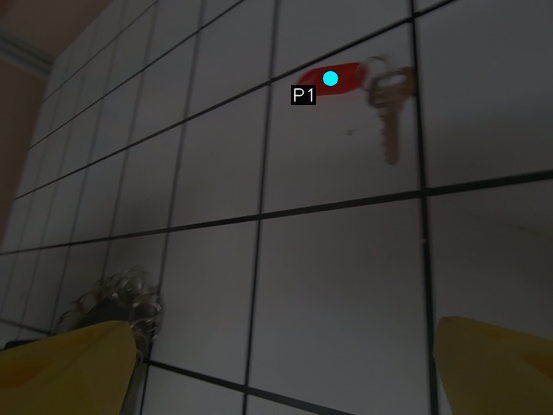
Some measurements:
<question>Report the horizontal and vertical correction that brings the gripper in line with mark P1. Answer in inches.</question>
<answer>1 to the right / 2 up</answer>
